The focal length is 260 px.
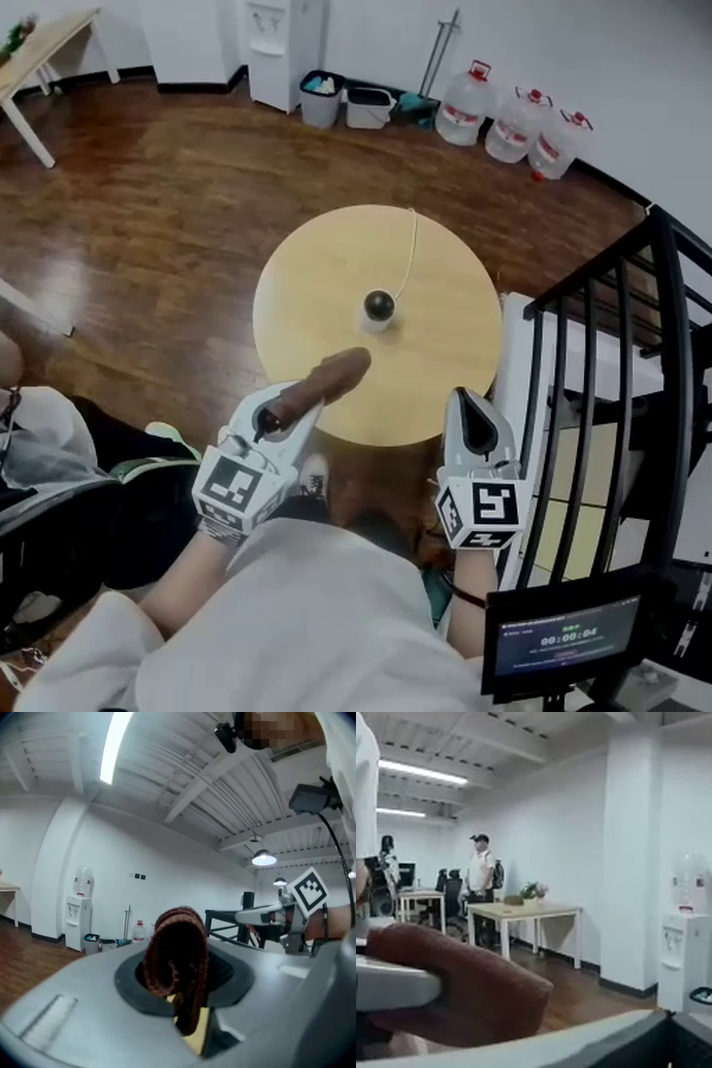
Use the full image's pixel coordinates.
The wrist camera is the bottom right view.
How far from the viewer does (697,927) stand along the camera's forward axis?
1.499m

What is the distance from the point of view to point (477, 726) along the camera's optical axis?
9.567ft

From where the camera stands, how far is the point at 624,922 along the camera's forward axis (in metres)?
2.081

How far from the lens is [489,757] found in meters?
4.244

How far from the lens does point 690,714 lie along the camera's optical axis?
1627 millimetres

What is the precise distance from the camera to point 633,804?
78.38 inches

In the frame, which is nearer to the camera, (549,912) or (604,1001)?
(604,1001)

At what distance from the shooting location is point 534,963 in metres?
3.267

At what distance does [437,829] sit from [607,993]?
535.8 cm

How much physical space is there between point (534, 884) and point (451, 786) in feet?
12.744

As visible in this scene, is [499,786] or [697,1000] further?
[499,786]

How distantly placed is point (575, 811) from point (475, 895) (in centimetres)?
191.9

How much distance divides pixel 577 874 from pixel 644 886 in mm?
1122

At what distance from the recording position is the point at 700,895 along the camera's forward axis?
1.521 meters

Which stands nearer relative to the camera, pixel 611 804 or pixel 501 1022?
pixel 501 1022

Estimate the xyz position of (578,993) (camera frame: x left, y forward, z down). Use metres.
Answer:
(-0.353, 2.341, 0.942)

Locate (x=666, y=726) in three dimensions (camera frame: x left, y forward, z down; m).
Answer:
(-0.988, 1.838, -1.444)
